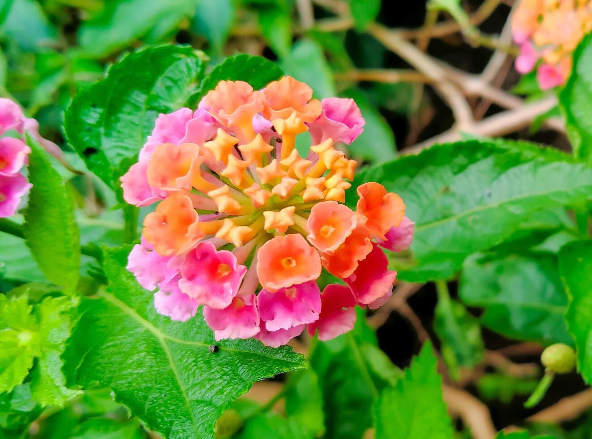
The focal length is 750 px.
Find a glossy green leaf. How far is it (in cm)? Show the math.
Pixel: (51, 221)
Edges: (30, 136), (66, 290)
Size in pixels = √((66 − 30)² + (290 − 136)²) = 158 px
Physical size ≈ 2.1 cm
Distance from the camera = focal length × physical size ÷ size in pixels = 750 × 2.1 ÷ 158 = 10.0 cm
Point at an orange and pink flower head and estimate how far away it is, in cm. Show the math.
Pixel: (261, 216)
Edges: (150, 138), (386, 299)
Size in pixels = √((386 − 150)² + (299 − 138)²) = 286 px
Physical size ≈ 3.5 cm
Distance from the camera = focal length × physical size ÷ size in pixels = 750 × 3.5 ÷ 286 = 9.2 cm
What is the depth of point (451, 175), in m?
0.12
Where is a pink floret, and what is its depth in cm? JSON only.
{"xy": [289, 306], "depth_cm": 8.9}
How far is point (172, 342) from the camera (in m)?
0.10
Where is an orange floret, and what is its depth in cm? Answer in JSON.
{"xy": [287, 262], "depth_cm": 8.8}
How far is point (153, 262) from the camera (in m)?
0.09
